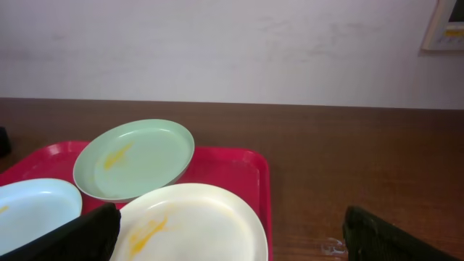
To line up with the white plate @ [189, 222], the gripper must shift left.
From the hand camera's perspective, the white plate @ [189, 222] is offset from the gripper centerline by 6.1 inches down.
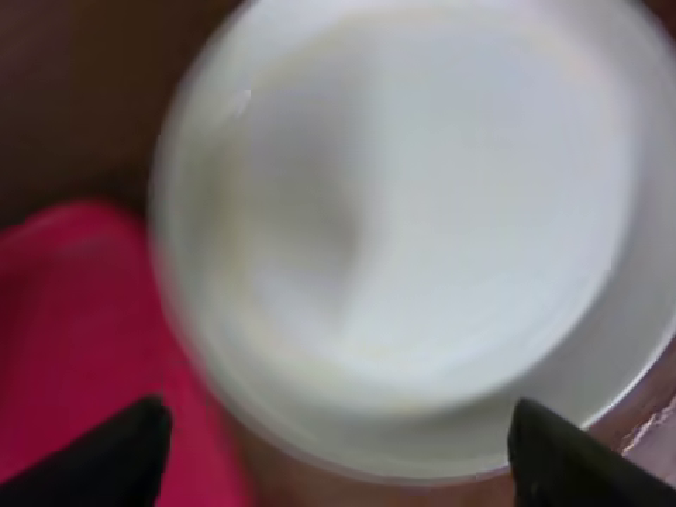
To line up with the white plate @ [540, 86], the gripper must shift right.
From the hand camera's perspective, the white plate is offset from the gripper centerline by 2.2 inches up.
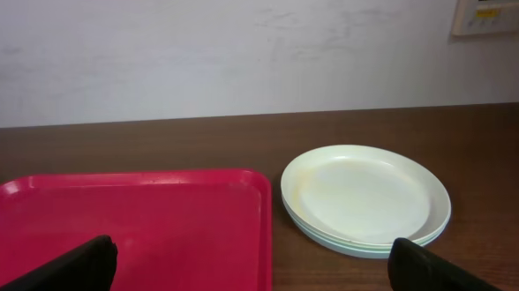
To line up with the white plate @ [362, 194], the gripper must shift right.
